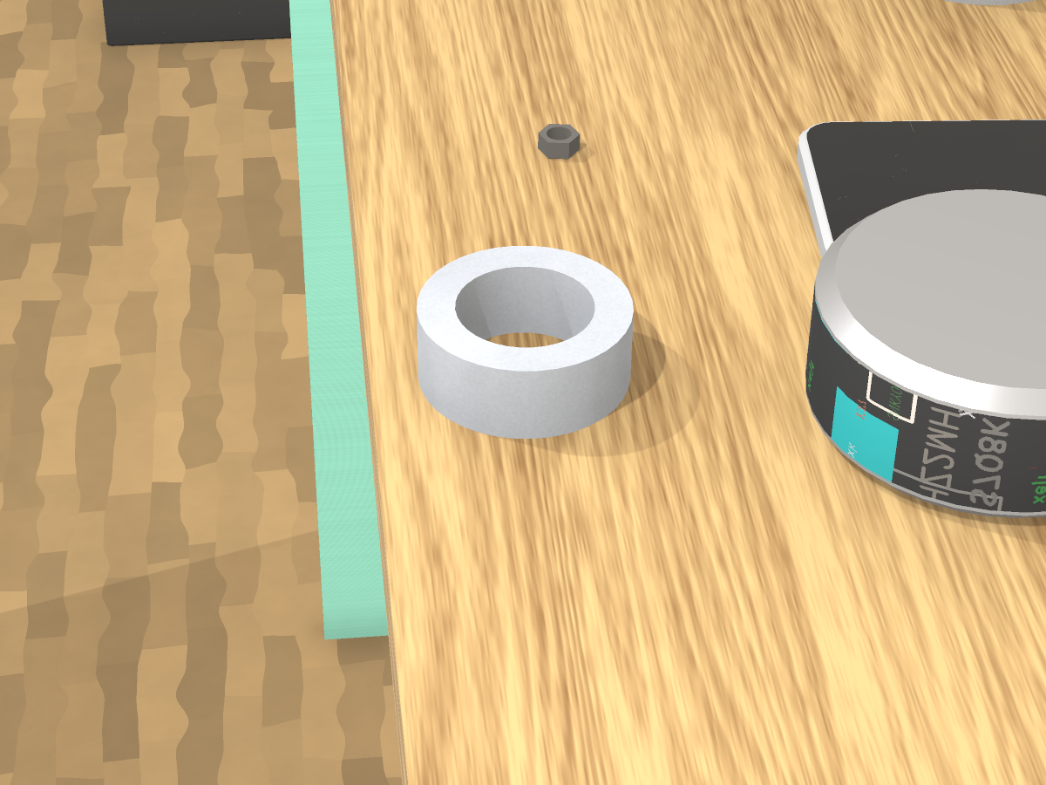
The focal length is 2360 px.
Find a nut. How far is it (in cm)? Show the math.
Location: (559, 140)
Opposite edges: (538, 141), (579, 141)
Size in pixels = 579 − 538 = 41 px
Real size ≈ 1.1 cm
Depth = focal length × real size / size in pixels = 2360 × 1.1 / 41 = 63.3 cm
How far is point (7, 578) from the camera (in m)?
1.889
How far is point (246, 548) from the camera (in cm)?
192.2
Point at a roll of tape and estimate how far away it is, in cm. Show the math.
Location: (524, 376)
Opposite edges: (417, 342), (631, 342)
Size in pixels = 631 − 417 = 214 px
Real size ≈ 4.8 cm
Depth = focal length × real size / size in pixels = 2360 × 4.8 / 214 = 52.9 cm
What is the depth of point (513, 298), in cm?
55.7
